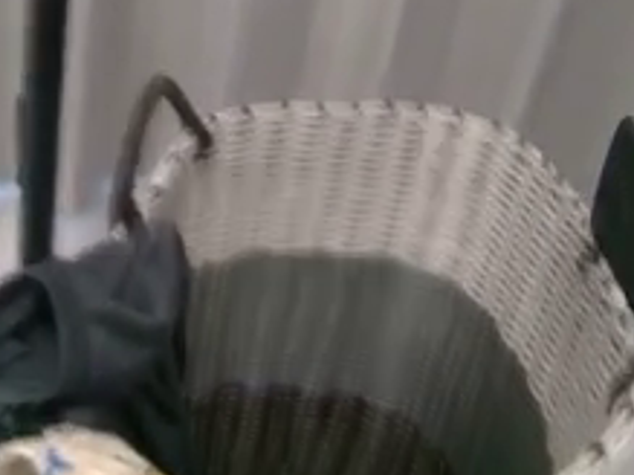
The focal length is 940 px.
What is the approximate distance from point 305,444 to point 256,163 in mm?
318

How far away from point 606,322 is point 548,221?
15.0 cm

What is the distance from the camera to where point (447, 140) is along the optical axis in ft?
2.636

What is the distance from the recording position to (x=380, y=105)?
2.561ft

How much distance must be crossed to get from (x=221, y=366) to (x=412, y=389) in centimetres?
17.8

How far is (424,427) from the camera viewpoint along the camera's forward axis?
891 mm

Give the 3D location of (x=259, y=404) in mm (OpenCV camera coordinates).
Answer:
(-58, 158, 900)

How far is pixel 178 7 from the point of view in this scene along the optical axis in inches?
46.43

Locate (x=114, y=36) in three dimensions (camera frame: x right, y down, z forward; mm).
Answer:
(-263, -260, 1166)

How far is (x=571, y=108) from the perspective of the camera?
140.6 cm

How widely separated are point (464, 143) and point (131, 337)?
44.0 cm

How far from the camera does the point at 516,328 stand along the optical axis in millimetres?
757

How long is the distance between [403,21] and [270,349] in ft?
1.822

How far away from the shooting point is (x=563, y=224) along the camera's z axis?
2.268ft

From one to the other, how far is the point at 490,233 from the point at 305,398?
9.83 inches

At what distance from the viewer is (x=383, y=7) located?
1.224 meters

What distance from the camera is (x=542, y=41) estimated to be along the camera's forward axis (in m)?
1.300

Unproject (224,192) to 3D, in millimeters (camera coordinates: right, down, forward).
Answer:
(-76, -36, 744)
